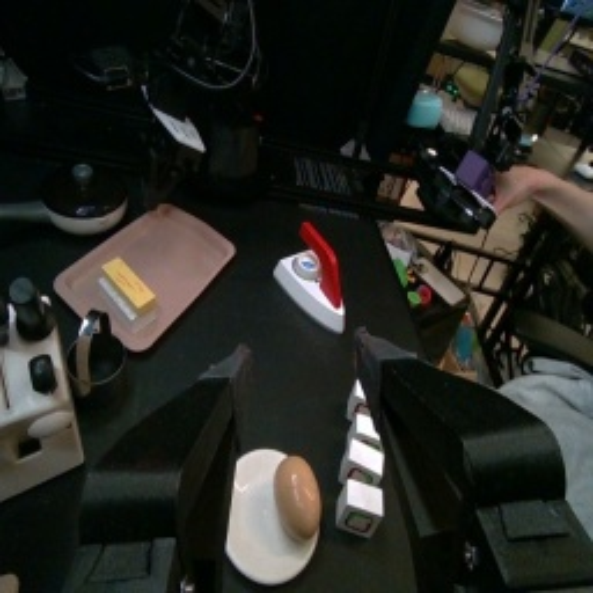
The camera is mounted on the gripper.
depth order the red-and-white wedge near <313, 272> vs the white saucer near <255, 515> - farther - The red-and-white wedge.
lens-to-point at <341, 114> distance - 78cm.
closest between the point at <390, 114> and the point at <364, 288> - The point at <364, 288>.
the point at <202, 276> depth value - 49cm.
